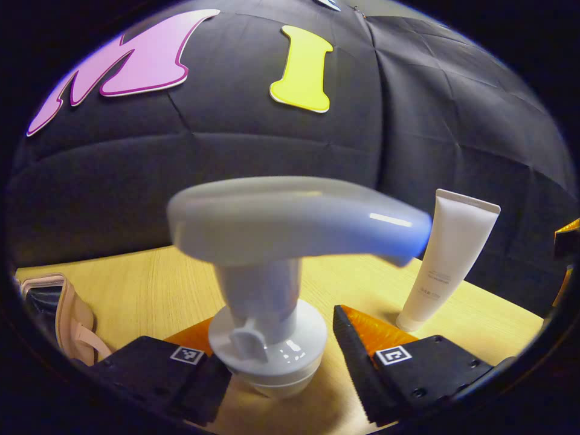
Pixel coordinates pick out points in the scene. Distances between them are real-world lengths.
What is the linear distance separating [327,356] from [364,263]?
0.694ft

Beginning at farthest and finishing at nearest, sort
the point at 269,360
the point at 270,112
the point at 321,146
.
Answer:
the point at 321,146, the point at 270,112, the point at 269,360

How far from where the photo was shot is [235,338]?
0.06 m

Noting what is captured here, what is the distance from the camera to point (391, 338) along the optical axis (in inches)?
2.92

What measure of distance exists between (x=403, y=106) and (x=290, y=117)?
0.46 meters

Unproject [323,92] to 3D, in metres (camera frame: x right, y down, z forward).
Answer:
(0.075, -0.334, 0.364)

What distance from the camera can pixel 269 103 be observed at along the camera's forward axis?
311 mm

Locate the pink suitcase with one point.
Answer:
(69, 315)

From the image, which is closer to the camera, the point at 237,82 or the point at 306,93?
the point at 237,82

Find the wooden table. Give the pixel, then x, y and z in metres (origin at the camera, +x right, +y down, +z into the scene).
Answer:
(141, 284), at (-0.240, 0.119, 0.228)

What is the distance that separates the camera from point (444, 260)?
125mm

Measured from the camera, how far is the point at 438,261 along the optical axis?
130 mm

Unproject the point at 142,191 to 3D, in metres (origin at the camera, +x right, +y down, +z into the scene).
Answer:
(-0.247, -0.050, 0.257)

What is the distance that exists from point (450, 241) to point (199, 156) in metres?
0.36

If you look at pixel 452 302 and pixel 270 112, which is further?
pixel 270 112

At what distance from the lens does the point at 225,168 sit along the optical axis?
0.33m

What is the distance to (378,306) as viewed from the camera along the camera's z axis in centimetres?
22.0

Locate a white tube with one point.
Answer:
(449,254)

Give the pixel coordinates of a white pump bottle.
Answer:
[273, 265]

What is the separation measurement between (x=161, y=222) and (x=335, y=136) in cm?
43.4

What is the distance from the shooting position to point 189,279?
10.37 inches
